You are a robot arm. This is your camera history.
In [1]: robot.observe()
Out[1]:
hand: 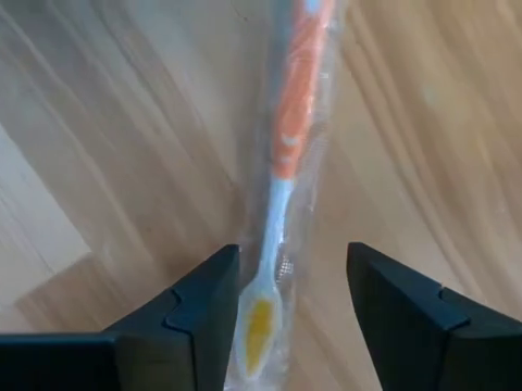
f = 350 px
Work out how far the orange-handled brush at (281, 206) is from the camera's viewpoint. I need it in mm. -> ~108 mm.
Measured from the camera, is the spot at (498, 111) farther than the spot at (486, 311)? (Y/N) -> Y.
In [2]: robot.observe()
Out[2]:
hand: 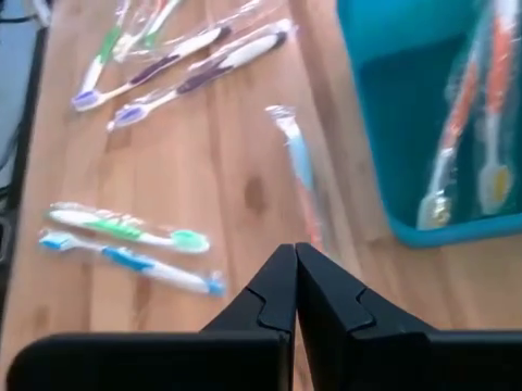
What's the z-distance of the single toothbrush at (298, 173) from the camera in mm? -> ~273 mm.
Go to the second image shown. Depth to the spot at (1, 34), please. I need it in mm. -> ~2207 mm.
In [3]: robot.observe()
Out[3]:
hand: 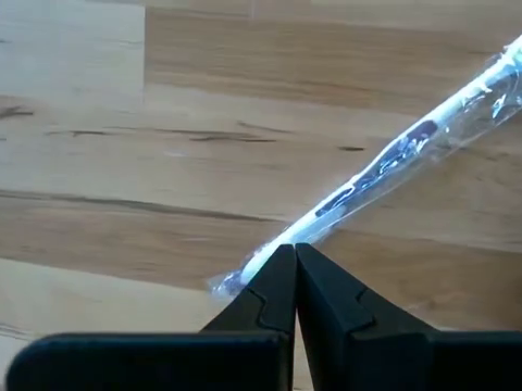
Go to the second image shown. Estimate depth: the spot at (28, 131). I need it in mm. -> ~401 mm.
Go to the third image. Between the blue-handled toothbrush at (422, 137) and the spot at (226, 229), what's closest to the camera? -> The blue-handled toothbrush at (422, 137).
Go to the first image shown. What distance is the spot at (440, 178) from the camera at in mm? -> ~112 mm.
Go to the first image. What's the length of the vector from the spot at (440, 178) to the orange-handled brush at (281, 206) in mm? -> ~52 mm.
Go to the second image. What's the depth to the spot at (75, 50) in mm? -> ~432 mm.
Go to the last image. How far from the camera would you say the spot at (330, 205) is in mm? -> ~147 mm.
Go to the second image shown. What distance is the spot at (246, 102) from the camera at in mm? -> ~318 mm.
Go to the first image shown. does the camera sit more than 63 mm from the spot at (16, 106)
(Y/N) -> Y.
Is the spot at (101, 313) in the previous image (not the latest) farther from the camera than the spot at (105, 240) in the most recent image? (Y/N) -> Y.
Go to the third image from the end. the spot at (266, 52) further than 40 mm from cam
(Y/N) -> Y.
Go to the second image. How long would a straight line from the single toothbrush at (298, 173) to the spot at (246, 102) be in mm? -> ~91 mm.
